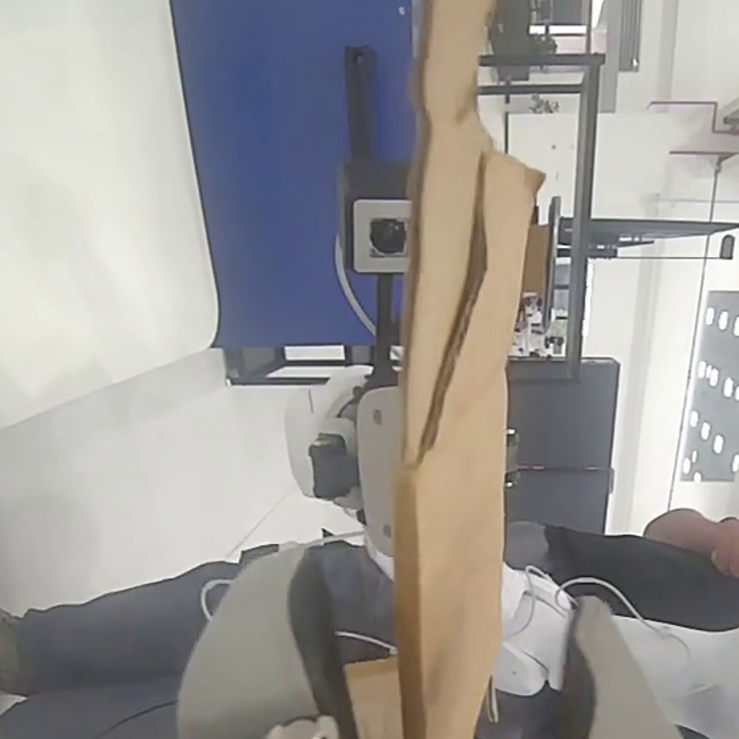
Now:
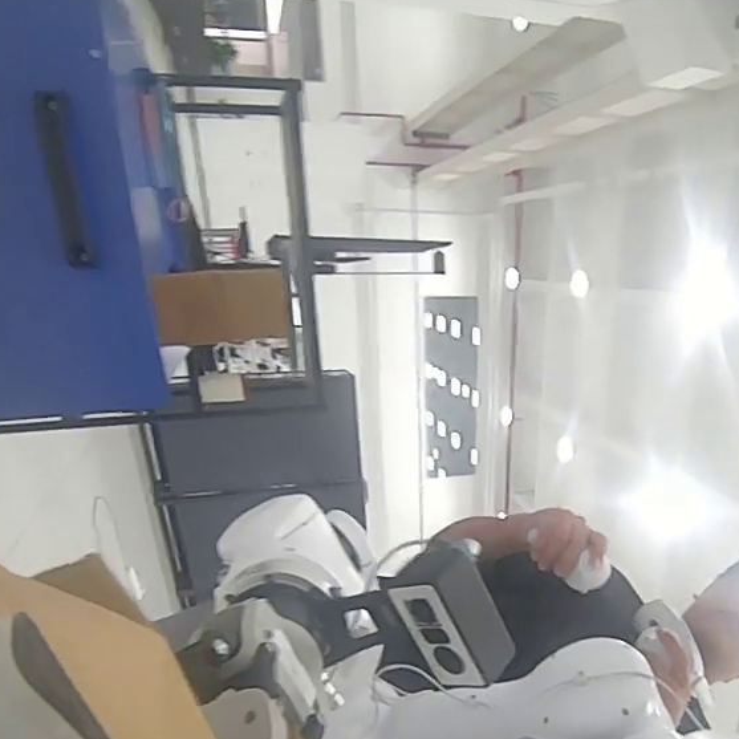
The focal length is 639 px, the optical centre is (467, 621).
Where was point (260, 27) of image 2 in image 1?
[583, 21]
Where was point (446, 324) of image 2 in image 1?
[729, 321]
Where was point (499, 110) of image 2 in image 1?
out of view
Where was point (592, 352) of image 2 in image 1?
out of view
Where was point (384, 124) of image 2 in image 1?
[694, 111]
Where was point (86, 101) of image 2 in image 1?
[389, 54]
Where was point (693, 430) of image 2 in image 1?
out of view
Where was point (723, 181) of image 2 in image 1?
out of view
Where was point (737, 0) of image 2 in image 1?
out of view
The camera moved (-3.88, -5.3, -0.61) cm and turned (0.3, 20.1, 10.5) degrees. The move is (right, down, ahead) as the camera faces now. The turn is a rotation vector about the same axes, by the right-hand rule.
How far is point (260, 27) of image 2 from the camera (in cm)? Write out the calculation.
Same point in image 1: (583, 21)
Lens distortion: too large to triangulate
Depth ~ 537.5 cm
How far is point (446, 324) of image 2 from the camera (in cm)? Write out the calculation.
Same point in image 1: (729, 321)
Lens distortion: small
Corrected for the turn = (729, 321) rotated by (-0.3, -20.1, -10.5) degrees = (439, 323)
Disparity in x = 439 - 446 = -7 px, too small to triangulate
Depth ~ 699.7 cm
